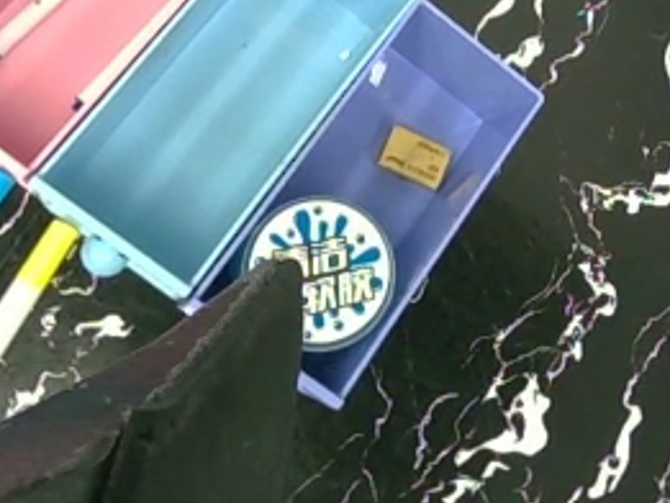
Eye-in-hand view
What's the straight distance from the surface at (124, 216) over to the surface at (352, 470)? 161 mm
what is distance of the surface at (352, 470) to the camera 496 mm
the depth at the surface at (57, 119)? 477 mm
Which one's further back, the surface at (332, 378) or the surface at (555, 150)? the surface at (555, 150)
